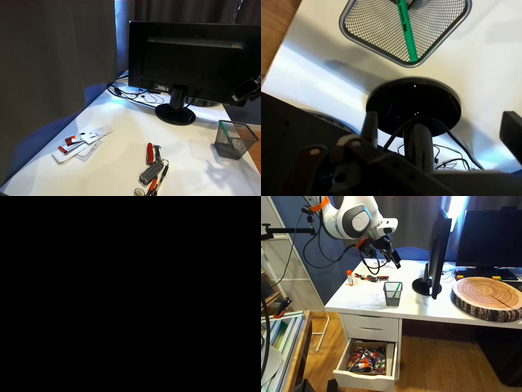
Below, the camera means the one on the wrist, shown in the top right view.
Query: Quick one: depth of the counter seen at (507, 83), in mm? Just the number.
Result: 435
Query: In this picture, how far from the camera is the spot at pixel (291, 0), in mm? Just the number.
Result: 1076
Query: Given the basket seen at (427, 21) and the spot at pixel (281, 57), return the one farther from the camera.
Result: spot at pixel (281, 57)
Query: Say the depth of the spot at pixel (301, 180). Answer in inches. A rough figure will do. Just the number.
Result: 4
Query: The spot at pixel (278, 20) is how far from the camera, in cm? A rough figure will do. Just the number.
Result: 116
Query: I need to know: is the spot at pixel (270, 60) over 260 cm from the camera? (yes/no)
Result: No.
